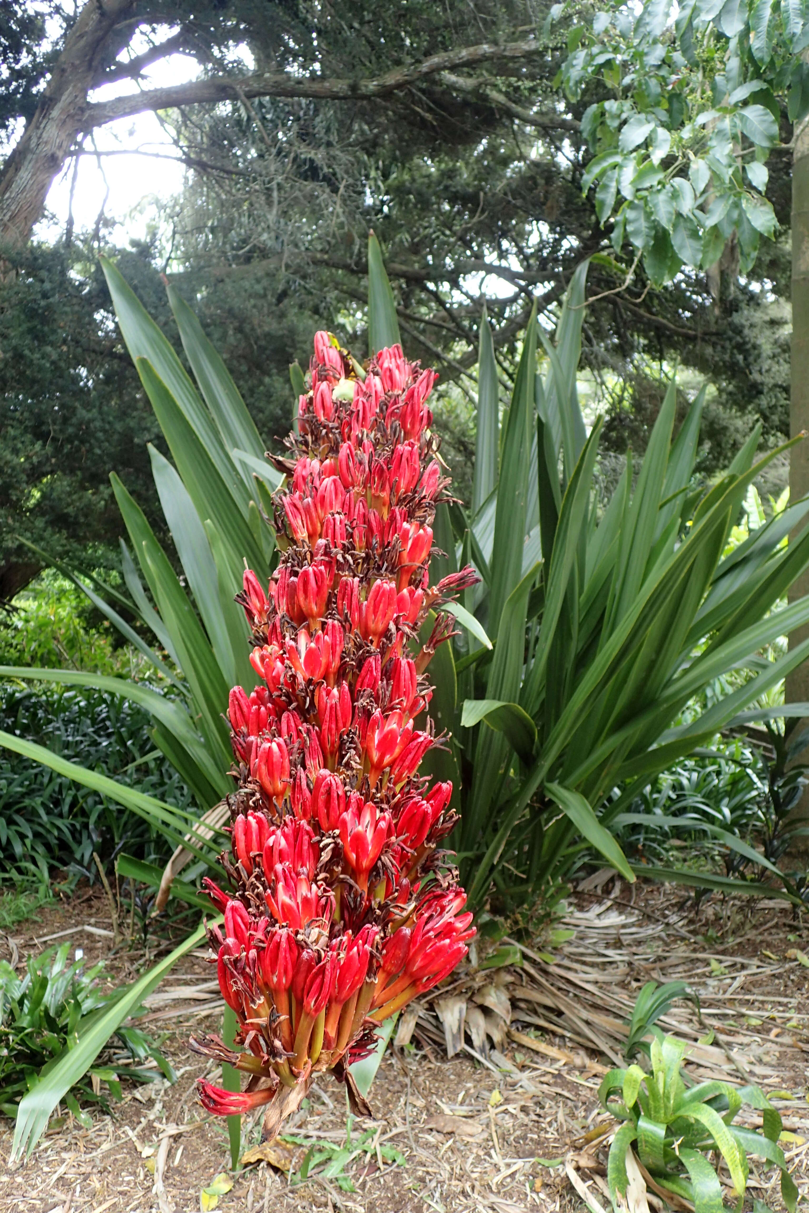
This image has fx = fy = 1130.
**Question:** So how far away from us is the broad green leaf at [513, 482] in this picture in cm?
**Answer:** ~210 centimeters

